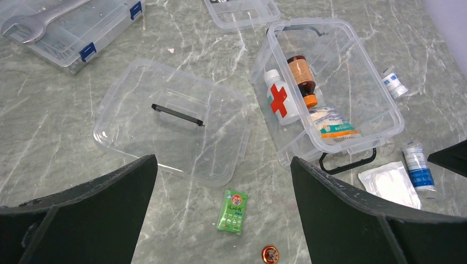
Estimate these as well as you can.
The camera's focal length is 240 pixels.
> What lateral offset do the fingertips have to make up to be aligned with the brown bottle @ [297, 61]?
Right: 12.7 centimetres
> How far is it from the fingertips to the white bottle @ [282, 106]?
23.7 centimetres
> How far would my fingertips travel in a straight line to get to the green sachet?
22.0 centimetres
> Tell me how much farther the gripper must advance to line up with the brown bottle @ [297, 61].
31.4 centimetres
